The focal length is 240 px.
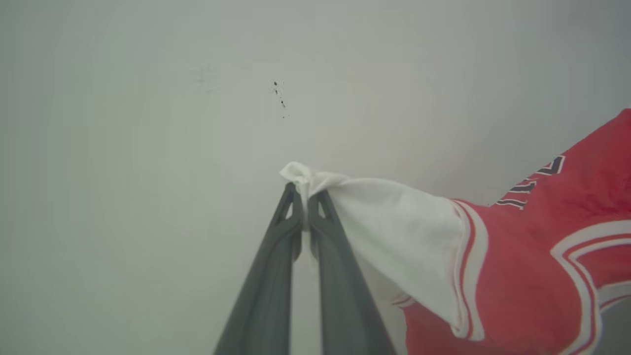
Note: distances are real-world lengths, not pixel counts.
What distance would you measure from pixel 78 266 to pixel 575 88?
90.7cm

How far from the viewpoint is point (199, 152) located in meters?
0.31

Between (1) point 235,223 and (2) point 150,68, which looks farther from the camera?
(1) point 235,223

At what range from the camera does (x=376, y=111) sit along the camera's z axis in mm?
365

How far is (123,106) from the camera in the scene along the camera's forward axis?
0.28m

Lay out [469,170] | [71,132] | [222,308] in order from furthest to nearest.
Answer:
[469,170]
[222,308]
[71,132]

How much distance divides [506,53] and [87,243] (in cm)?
70.4

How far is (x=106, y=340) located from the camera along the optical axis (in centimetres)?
33.2

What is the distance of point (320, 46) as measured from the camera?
32.6cm

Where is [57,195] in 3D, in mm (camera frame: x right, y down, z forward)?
(-315, 32, 282)

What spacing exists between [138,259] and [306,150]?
0.28 metres

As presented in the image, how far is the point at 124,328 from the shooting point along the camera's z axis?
33.5 cm

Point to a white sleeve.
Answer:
(395,221)

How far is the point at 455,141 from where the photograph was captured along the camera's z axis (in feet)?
1.35

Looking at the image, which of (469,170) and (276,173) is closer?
(276,173)

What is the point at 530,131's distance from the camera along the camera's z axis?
452 mm

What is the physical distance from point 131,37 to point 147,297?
351 millimetres

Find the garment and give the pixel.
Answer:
(522, 275)

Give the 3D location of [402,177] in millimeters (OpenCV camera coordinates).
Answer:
(147, 13, 400)
